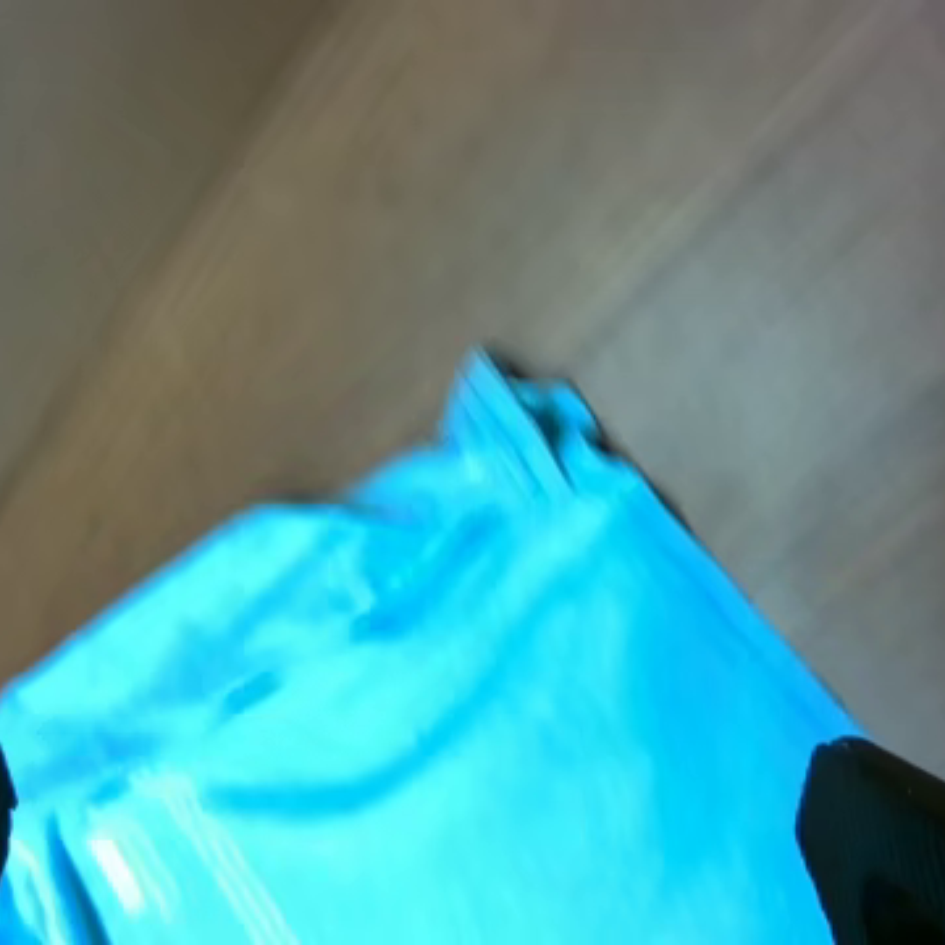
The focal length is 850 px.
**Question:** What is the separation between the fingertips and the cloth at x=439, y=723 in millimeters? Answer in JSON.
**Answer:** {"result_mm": 243}

